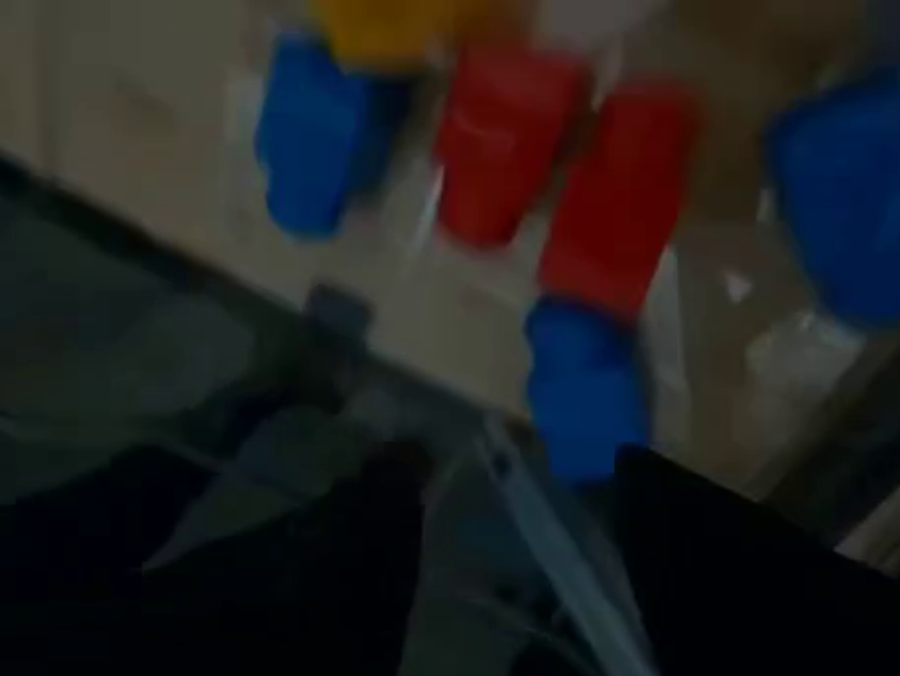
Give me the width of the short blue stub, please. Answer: 1.5 inches.
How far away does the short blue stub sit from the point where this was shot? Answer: 7.9 inches.
